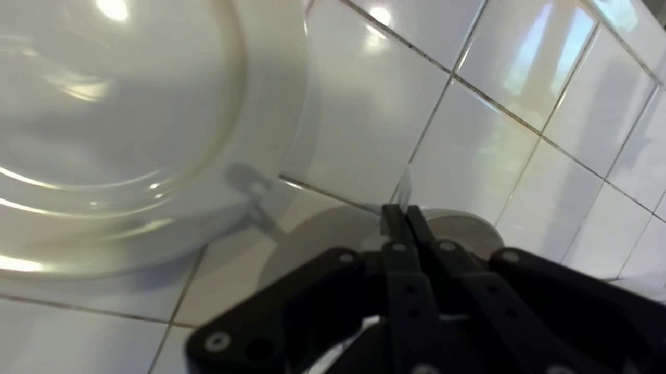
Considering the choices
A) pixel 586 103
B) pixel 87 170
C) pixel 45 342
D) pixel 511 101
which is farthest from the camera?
pixel 586 103

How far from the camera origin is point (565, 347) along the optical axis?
76mm

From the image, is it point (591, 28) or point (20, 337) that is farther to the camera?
point (591, 28)

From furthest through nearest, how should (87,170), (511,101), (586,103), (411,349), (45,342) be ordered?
(586,103), (511,101), (45,342), (87,170), (411,349)

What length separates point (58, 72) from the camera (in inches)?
6.96

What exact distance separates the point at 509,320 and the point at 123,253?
185 mm

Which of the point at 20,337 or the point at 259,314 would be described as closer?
the point at 259,314

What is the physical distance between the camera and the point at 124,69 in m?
0.187

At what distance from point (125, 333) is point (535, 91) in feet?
1.122

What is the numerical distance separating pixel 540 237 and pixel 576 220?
0.049 meters

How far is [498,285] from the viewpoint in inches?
3.92

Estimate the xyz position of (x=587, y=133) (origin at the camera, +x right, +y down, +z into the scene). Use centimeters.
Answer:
(23.2, -5.0, 35.1)

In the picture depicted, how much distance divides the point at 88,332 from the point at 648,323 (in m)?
0.260

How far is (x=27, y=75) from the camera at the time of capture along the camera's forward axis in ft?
0.567

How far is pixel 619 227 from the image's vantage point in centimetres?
41.9

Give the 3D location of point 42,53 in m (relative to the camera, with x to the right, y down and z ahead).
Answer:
(-0.132, -0.061, 0.173)

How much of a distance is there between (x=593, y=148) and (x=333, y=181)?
0.267 metres

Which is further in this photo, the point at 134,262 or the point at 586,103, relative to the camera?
the point at 586,103

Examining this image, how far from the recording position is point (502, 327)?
8.4 cm

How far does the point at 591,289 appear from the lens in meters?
0.104

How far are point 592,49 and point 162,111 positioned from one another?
0.337m

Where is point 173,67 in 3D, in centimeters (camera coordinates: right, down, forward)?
(-8.2, -6.1, 19.4)

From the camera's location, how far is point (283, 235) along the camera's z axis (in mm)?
255
